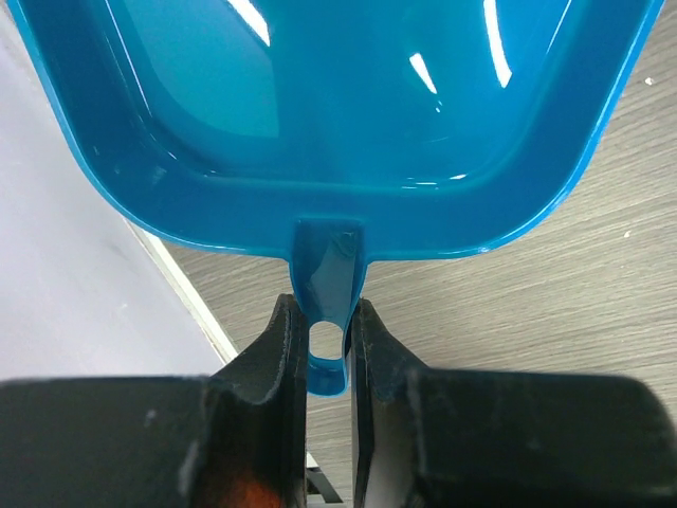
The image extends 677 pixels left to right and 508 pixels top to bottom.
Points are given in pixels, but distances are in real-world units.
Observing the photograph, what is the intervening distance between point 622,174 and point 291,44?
176 mm

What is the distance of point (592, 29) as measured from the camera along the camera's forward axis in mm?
83

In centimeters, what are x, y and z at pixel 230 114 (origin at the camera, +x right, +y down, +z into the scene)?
(-2.9, -3.8, 11.0)

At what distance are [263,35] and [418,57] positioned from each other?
0.038 m

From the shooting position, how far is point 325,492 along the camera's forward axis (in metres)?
0.380

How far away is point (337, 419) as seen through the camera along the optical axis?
1.085 ft

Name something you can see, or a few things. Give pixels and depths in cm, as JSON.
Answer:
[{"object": "blue dustpan", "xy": [339, 95], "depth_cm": 10.7}]

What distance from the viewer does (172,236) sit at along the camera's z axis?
0.102 meters

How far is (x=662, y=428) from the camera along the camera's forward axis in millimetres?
32

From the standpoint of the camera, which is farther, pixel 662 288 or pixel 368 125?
pixel 662 288

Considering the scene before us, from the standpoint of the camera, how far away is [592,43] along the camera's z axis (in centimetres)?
8.3

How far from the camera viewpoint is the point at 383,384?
0.073 m

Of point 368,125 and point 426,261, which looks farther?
point 426,261

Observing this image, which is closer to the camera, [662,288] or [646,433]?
[646,433]

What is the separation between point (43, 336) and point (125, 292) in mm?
66

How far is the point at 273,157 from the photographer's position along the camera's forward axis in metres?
0.115

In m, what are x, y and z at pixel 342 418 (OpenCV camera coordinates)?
(0.002, 0.128, 0.328)

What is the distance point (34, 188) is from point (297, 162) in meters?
0.263
